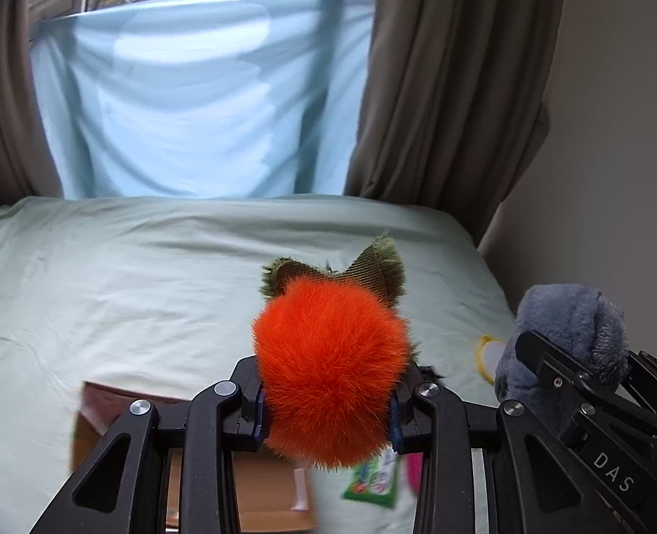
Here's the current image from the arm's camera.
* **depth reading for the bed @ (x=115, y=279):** 515 mm
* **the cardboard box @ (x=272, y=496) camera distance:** 310 mm
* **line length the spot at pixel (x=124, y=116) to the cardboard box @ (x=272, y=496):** 1105 mm
